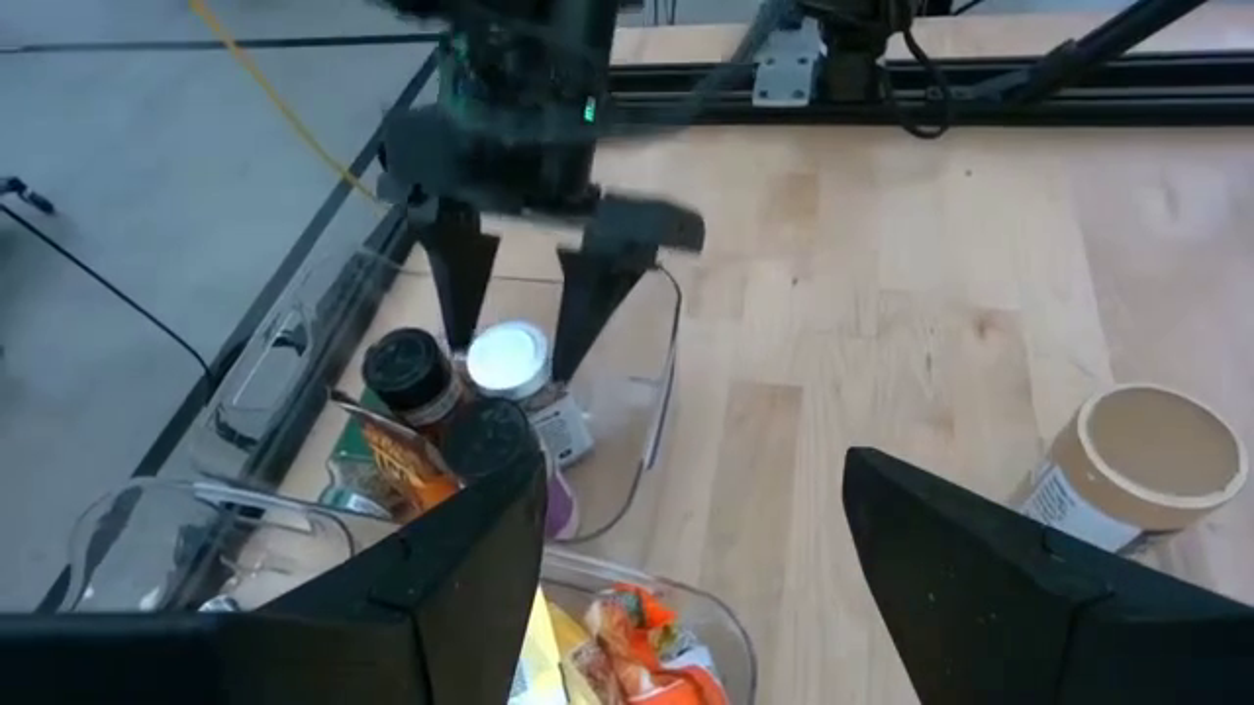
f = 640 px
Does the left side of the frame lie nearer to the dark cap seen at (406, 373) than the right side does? yes
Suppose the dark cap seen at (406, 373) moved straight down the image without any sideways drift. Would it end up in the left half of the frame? yes
